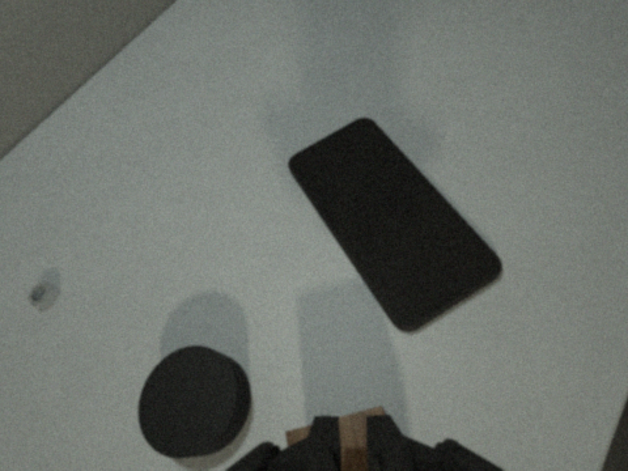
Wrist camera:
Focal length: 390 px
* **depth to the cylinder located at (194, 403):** 210 mm
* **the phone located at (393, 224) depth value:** 252 mm
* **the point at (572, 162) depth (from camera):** 256 mm
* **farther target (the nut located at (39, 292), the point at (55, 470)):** The nut located at (39, 292)
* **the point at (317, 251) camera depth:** 263 mm
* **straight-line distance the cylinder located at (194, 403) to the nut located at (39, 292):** 163 mm
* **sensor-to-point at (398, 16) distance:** 357 mm
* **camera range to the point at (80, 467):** 230 mm
